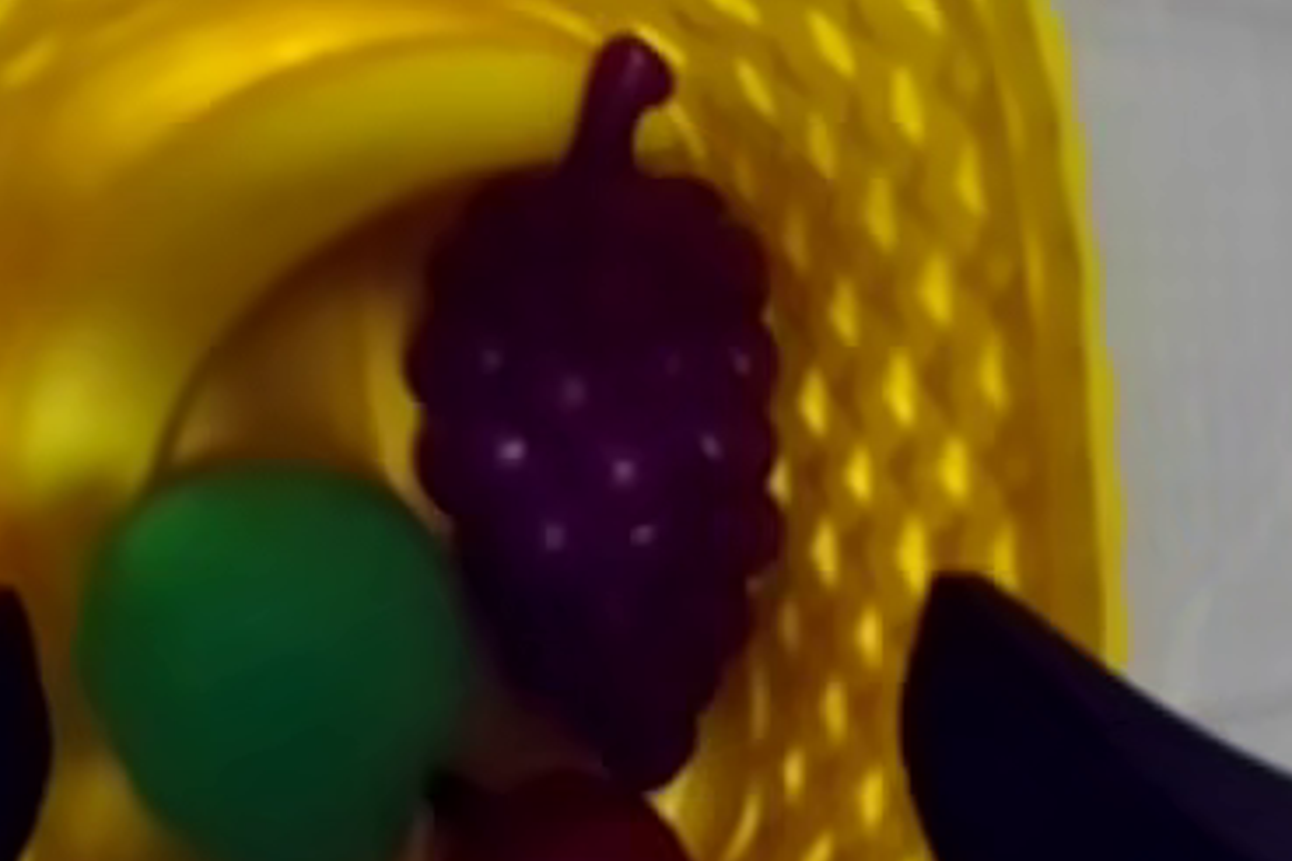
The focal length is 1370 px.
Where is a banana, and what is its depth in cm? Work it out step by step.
Pixel: (411, 113)
Opposite edges: (3, 432), (481, 43)
Span in the image = sqrt((481 - 3)^2 + (432 - 43)^2) = 616 px
True span ≈ 10.3 cm
Distance from the camera = focal length * true span / span in the image = 1370 * 10.3 / 616 = 22.9 cm
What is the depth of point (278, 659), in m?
0.187
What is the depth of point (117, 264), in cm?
21.9
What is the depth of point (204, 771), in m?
0.184
